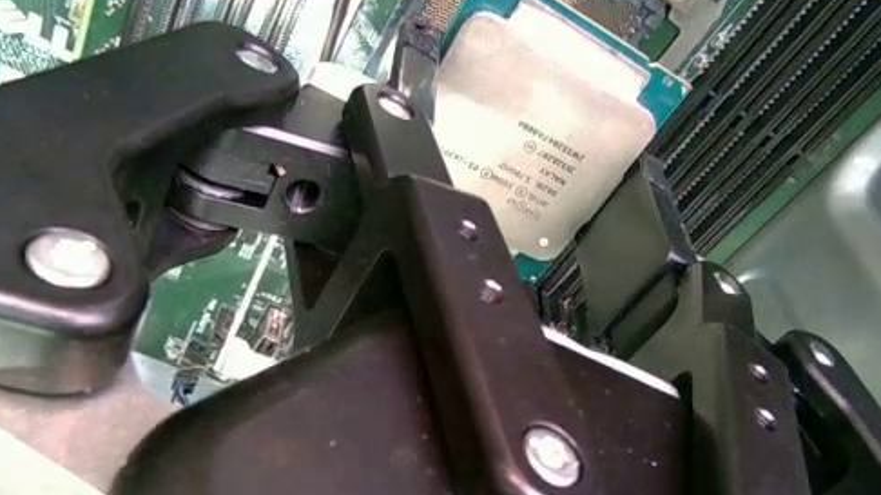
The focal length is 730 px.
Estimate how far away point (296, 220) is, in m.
0.103
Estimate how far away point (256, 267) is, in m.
0.212
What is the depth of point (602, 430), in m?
0.077
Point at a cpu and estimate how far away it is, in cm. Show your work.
Position in the image: (553, 100)
Opposite edges: (444, 54), (615, 187)
Span in pixels = sqrt((615 - 444)**2 + (187 - 54)**2) = 217 px
Physical span ~ 4.1 cm
Distance = focal length * physical span / span in pixels = 730 * 4.1 / 217 = 13.8 cm
